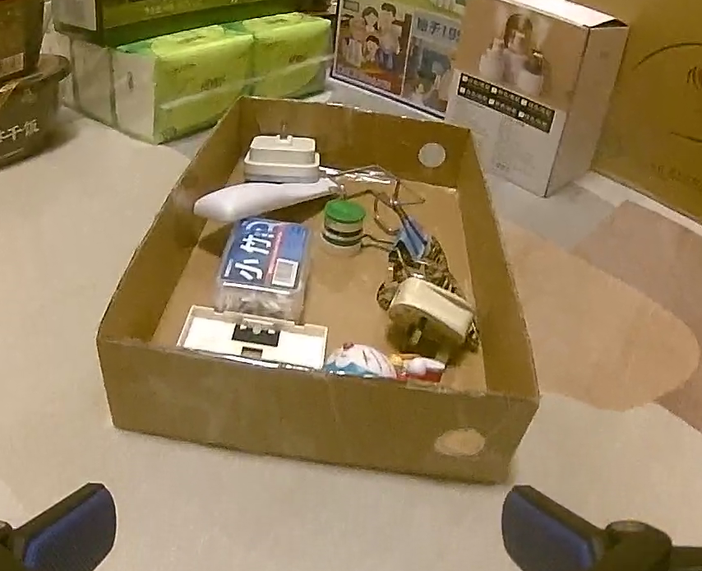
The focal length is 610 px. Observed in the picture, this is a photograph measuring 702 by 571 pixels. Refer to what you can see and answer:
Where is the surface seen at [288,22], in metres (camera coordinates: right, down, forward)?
(-0.067, -0.301, 0.653)

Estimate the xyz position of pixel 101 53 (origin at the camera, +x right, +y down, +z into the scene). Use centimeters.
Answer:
(-24.6, -23.9, 55.1)

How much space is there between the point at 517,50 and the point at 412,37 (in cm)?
18.6

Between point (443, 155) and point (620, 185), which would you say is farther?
point (620, 185)

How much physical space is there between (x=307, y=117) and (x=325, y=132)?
0.070 ft

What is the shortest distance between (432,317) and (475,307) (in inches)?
3.01

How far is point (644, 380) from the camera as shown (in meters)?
0.384

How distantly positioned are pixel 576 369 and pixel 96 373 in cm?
30.0

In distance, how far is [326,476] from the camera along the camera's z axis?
29.4 centimetres

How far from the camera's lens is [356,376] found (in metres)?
0.266

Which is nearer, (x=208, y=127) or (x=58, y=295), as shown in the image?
(x=58, y=295)

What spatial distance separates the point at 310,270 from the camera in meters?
0.428

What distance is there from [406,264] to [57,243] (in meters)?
0.260

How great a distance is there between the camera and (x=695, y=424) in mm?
356

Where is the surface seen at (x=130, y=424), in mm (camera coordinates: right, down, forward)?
(-113, 70, 293)

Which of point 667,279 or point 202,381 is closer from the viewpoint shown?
point 202,381

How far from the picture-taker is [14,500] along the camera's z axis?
253mm

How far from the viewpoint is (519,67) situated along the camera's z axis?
0.536 meters

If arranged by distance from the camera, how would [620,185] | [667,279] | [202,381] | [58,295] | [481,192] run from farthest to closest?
[620,185]
[667,279]
[481,192]
[58,295]
[202,381]

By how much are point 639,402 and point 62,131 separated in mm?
588

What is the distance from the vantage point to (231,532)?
0.860 feet

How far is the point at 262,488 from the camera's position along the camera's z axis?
11.18 inches

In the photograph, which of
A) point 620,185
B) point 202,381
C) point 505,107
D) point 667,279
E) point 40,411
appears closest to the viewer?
point 202,381
